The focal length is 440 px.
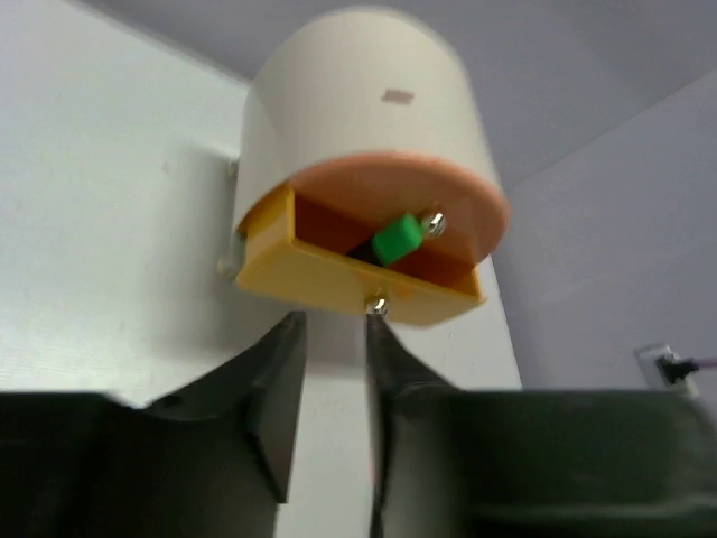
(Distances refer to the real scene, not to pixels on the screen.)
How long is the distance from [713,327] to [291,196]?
60.8 centimetres

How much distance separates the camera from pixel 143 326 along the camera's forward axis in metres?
0.380

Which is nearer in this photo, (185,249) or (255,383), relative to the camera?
(255,383)

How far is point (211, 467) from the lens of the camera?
54 millimetres

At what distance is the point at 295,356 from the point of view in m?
0.122

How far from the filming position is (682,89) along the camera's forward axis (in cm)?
67.8

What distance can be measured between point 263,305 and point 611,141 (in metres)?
0.660

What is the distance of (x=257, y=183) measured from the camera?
334mm

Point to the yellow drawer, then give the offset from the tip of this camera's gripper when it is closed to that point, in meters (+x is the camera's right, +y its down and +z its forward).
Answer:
[325,278], offset (-0.014, -0.013, 0.191)

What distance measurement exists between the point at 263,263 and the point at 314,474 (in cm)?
23.3

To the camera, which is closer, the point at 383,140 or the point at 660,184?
the point at 383,140

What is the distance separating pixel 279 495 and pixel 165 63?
1.779ft

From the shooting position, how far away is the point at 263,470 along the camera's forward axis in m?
0.082

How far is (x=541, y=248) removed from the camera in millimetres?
802

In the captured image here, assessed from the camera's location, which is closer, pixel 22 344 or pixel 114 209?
pixel 22 344

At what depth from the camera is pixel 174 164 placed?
462 mm

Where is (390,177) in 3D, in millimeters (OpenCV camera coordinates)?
(29, -68, 312)

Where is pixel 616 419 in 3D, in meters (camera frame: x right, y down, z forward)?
(0.020, 0.011, 0.032)
